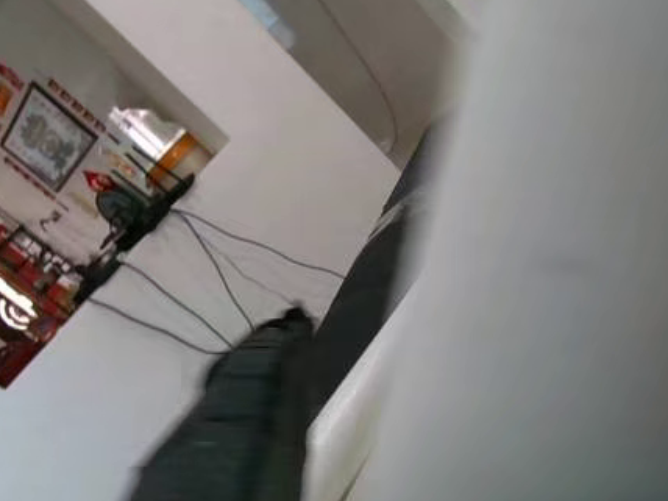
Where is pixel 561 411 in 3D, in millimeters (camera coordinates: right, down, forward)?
(20, 14, 54)

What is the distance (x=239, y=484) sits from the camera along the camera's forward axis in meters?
0.066

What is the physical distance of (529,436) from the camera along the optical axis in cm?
5.5

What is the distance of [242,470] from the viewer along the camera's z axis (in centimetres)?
6.8

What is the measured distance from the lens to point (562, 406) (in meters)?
0.054

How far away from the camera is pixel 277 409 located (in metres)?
0.076

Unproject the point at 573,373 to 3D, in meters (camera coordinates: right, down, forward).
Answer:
(0.021, 0.011, 0.055)

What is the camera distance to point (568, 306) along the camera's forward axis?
0.057m

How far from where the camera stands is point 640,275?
5.5cm

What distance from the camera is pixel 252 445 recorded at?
0.071 metres

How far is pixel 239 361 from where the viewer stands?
8.4 centimetres

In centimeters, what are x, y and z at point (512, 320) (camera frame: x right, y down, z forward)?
(1.7, 0.7, 5.9)
